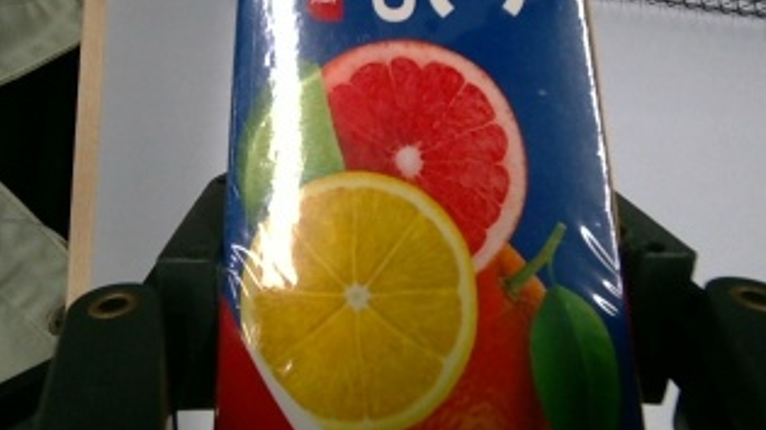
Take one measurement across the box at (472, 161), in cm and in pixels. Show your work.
Actual span ≈ 5.3 cm
Opposite edges: (229, 161), (606, 161)
Span in the image = 606 − 229 = 377 px
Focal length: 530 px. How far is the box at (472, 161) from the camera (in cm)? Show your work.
Depth = focal length × actual span / span in the image = 530 × 5.3 / 377 = 7.5 cm
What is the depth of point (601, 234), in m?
0.071
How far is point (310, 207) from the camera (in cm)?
7.2
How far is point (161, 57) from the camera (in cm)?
27.1
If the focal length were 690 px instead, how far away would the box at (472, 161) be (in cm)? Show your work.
Depth = focal length × actual span / span in the image = 690 × 5.3 / 377 = 9.7 cm
